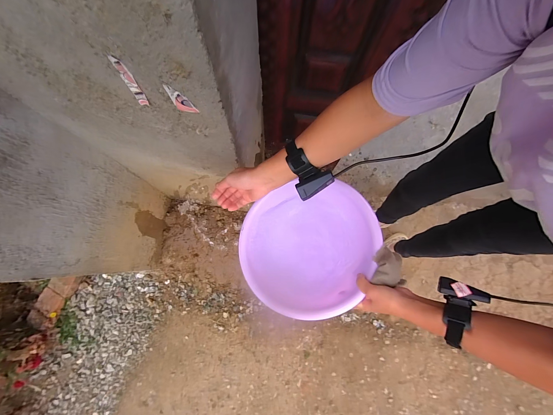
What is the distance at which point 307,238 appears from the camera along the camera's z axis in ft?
2.127

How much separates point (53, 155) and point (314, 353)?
1.265 metres

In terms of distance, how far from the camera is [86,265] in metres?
0.700

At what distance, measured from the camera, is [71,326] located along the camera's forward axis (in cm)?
117.7

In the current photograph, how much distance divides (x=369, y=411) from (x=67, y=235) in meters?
1.478

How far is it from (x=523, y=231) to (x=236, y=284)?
3.472ft

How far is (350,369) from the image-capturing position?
117.9 centimetres

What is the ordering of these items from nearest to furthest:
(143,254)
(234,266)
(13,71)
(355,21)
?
(13,71) < (355,21) < (143,254) < (234,266)

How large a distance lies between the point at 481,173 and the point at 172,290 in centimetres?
129.5

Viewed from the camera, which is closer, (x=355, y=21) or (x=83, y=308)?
(x=355, y=21)

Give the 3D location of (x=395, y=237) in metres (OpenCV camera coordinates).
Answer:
(0.552, 0.141, 1.109)

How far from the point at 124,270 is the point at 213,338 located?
0.560 metres

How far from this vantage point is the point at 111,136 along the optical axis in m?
0.555

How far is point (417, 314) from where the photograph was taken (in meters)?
0.416

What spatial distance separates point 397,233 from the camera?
115.2 cm

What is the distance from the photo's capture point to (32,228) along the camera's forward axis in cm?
52.4

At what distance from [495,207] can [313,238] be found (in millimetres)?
490

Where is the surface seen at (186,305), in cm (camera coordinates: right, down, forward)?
(-44.8, 48.9, 118.7)

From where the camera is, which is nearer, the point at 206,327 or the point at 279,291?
the point at 279,291

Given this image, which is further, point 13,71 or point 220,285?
point 220,285

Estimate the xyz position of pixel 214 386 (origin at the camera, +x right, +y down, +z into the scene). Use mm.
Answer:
(-305, 882, 1174)

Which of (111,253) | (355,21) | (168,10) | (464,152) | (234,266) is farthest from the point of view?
(234,266)

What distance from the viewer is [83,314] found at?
1176 millimetres
